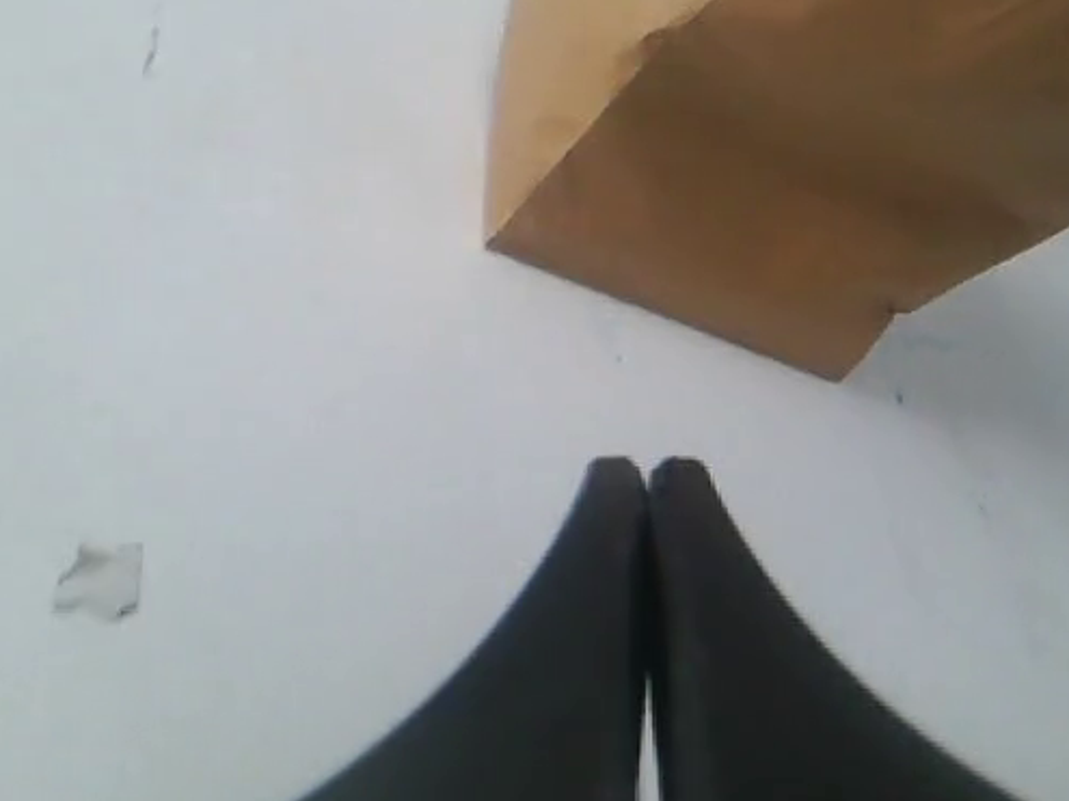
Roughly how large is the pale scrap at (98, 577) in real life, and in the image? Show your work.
True size: about 1.9 cm
Edge pixels: (98, 545), (98, 618)
Size in pixels = 618 - 545 = 73 px
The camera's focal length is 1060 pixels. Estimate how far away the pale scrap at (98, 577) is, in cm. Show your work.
Depth = focal length * true size / size in pixels = 1060 * 1.9 / 73 = 27.6 cm
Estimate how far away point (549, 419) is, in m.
0.417
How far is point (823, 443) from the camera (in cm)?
52.1
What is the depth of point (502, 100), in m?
0.485
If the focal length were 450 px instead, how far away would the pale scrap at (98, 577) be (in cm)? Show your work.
Depth = focal length * true size / size in pixels = 450 * 1.9 / 73 = 11.7 cm
